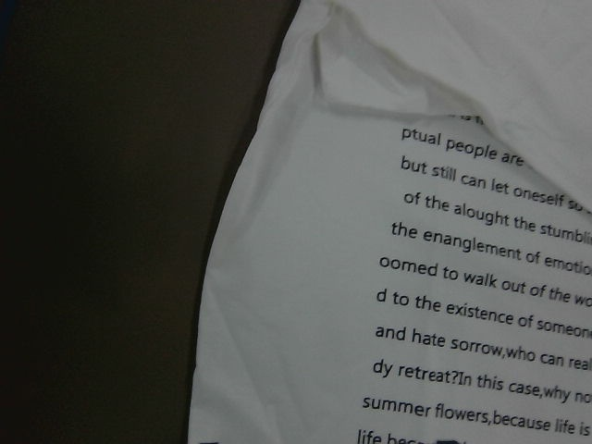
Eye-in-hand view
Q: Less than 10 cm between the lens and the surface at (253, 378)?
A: no
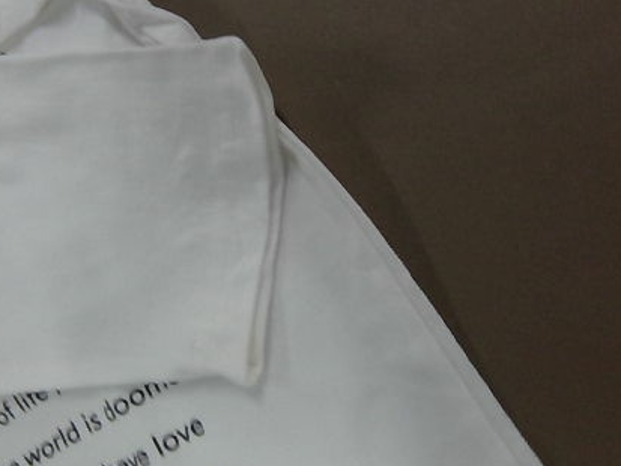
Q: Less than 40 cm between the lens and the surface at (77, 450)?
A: yes
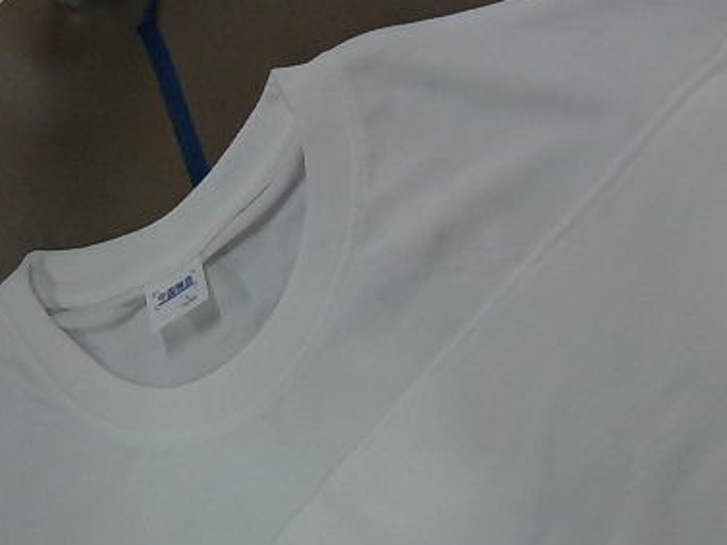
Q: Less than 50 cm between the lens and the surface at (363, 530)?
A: yes
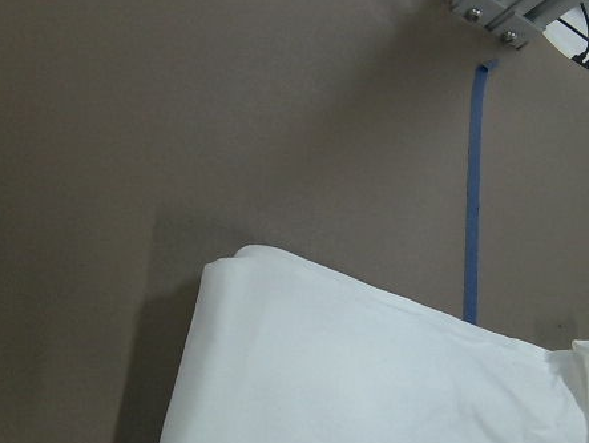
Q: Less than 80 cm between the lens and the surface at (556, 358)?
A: yes
